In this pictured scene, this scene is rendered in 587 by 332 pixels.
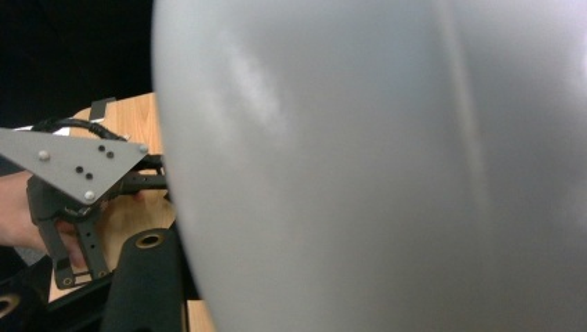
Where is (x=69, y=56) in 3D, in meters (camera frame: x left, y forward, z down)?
(0.750, 1.004, -0.369)

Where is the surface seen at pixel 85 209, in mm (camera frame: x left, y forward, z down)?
(165, 238, 35)

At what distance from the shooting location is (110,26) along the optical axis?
100.0 centimetres

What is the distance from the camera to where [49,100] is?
107.2 cm

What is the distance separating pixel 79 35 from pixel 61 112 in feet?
1.058

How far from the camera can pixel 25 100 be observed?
3.404ft

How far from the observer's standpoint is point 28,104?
105.0 centimetres

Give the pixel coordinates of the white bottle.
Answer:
[381,165]

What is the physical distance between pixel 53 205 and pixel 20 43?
1.037 m

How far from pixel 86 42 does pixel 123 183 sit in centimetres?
100.1

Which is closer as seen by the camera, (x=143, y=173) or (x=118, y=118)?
(x=143, y=173)

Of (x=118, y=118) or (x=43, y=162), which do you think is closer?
(x=43, y=162)

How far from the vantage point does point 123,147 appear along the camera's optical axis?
0.225m

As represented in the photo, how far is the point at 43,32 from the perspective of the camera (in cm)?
92.5

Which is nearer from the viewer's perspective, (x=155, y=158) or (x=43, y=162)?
(x=43, y=162)

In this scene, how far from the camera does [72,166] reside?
7.91 inches

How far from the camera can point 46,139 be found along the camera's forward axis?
19.4 cm

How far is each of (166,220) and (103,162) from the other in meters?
0.125
